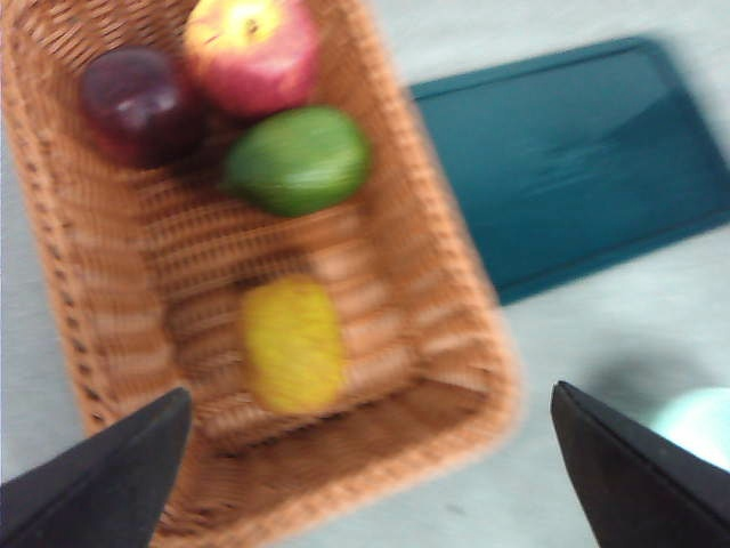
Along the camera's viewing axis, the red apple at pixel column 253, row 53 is 263 millimetres out.
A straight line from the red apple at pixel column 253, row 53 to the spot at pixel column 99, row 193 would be 110 millimetres long.
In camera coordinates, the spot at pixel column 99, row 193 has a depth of 276 millimetres.
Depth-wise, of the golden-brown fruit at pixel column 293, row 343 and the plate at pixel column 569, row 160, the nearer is the golden-brown fruit.
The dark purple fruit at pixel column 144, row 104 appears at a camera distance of 257 millimetres.
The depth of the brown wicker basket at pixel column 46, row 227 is 243 millimetres.
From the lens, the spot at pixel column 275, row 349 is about 246 millimetres away.
